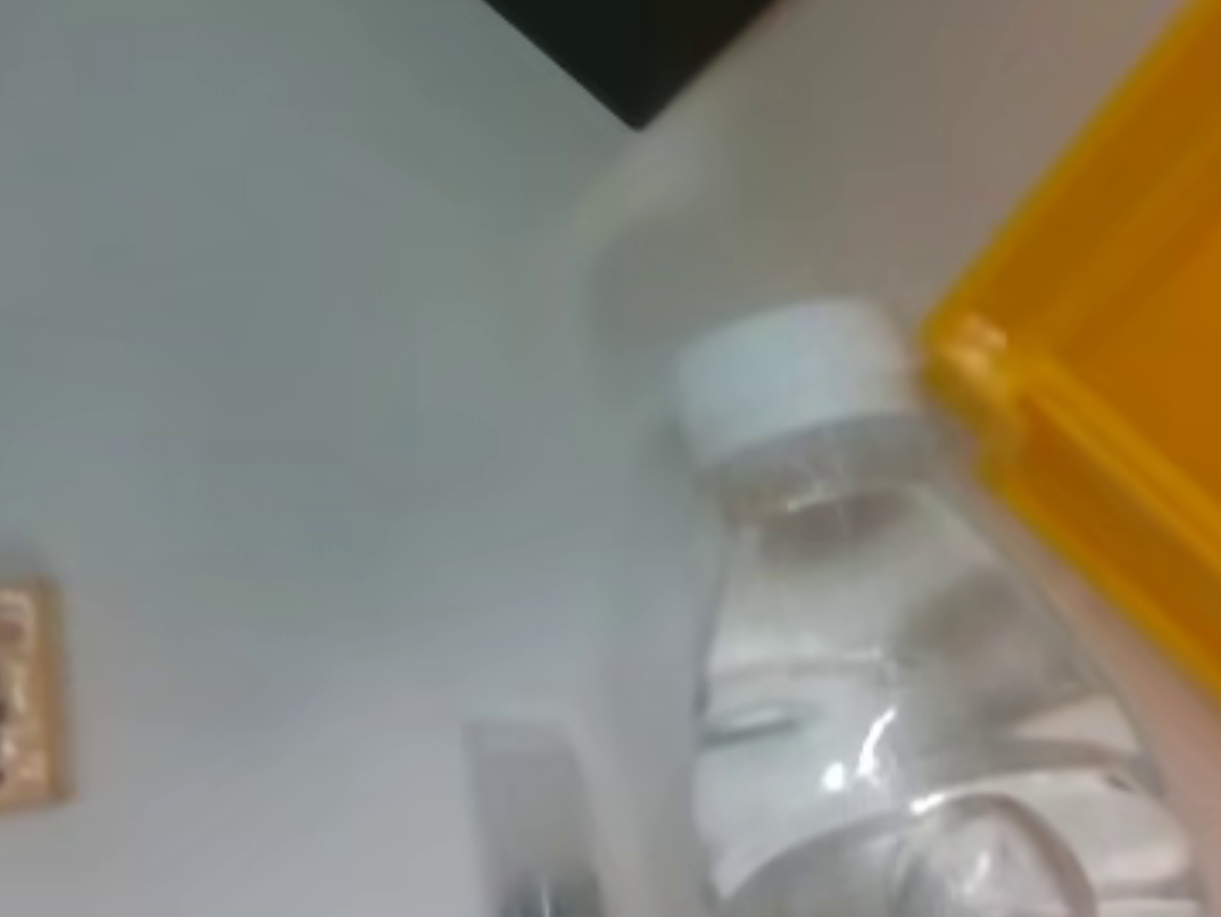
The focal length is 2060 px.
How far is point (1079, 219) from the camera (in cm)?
21.7
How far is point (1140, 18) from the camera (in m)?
0.32
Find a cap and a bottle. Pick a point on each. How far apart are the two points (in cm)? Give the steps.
Cap: pixel (796, 369), depth: about 28.4 cm
Bottle: pixel (939, 830), depth: about 25.3 cm
Difference in the image plane: about 5.4 cm
Depth difference = 28.4 - 25.3 = 3.1 cm
Straight-line distance = sqrt(difference in the image plane^2 + depth difference^2) = sqrt(5.4^2 + 3.1^2) = 6.2 cm
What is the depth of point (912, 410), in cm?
28.0
